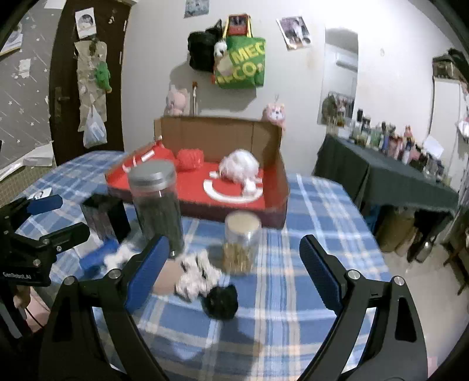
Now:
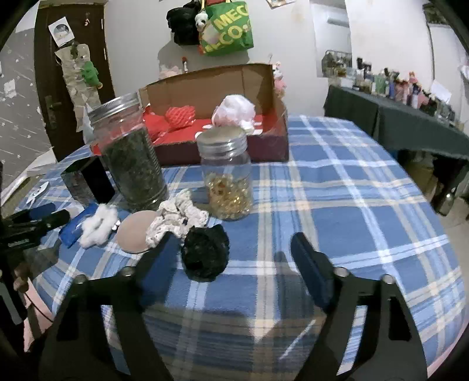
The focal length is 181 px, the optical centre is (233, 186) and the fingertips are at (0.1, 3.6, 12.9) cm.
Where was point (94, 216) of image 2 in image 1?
[117, 253]
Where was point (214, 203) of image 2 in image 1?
[226, 264]
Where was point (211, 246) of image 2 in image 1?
[231, 302]
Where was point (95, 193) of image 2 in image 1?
[116, 231]
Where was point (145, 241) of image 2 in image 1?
[175, 290]
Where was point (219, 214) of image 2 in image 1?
[228, 272]
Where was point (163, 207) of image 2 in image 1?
[186, 262]
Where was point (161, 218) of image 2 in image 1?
[186, 272]
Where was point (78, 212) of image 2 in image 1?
[96, 242]
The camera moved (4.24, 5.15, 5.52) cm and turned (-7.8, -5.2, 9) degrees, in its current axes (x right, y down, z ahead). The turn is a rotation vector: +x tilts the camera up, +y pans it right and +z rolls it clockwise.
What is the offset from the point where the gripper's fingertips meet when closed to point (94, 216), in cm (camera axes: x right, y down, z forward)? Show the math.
Match in image 1: (117, 253)
Lens distortion: too large to triangulate
Estimated depth ≈ 17.3 cm
Right of the camera ≈ -17.1 cm
Down from the camera ≈ 3.6 cm
From the fingertips = (right, down, depth) - fingertips = (-17.1, 3.6, 17.3) - (0.1, 3.6, 12.9) = (-17.2, 0.0, 4.4) cm
Is that point where the fingertips would close? no
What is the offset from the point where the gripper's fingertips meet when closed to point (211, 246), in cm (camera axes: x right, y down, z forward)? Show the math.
Match in image 1: (231, 302)
Lens distortion: too large to triangulate
Estimated depth ≈ 10.9 cm
Right of the camera = (x - centre x) × depth / focal length = (211 - 233) × 10.9 / 181 = -1.3 cm
Down from the camera = (y - centre y) × depth / focal length = (246 - 186) × 10.9 / 181 = 3.6 cm
From the fingertips = (right, down, depth) - fingertips = (-1.3, 3.6, 10.9) - (0.1, 3.6, 12.9) = (-1.4, 0.0, -2.0) cm
Is that point where the fingertips would close? yes
